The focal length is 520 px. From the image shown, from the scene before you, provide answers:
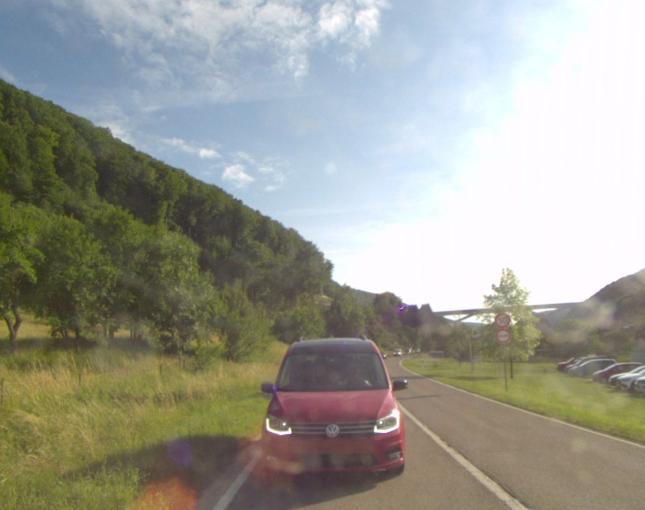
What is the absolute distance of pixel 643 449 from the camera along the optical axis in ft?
26.7

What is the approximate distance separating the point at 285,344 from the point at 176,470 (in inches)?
1850

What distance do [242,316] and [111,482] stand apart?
30680mm

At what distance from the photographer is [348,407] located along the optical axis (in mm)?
6242

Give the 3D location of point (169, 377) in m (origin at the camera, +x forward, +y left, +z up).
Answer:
(20.56, 6.22, -4.93)

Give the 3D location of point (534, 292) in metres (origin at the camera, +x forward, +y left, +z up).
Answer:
(36.81, -14.90, -2.68)

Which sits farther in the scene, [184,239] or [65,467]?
[184,239]

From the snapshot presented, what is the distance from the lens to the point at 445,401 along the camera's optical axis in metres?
16.5

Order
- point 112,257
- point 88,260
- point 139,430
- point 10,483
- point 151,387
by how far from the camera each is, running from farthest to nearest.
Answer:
point 112,257, point 88,260, point 151,387, point 139,430, point 10,483

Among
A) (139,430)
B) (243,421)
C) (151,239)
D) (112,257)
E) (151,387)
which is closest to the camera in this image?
(139,430)

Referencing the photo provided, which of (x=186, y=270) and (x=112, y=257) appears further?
(x=112, y=257)

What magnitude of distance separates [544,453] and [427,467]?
7.49 feet

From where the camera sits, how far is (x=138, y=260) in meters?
30.4

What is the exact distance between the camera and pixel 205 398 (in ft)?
51.5

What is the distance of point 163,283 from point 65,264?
469cm

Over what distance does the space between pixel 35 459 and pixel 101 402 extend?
668cm

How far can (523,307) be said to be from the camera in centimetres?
3695

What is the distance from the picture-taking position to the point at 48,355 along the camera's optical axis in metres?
22.7

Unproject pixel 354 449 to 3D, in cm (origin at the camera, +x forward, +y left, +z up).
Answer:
(565, -37, -220)

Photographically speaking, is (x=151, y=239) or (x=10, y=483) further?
(x=151, y=239)

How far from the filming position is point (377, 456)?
18.5 feet

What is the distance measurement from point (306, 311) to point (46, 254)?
3931 centimetres

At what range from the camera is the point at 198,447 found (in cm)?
792
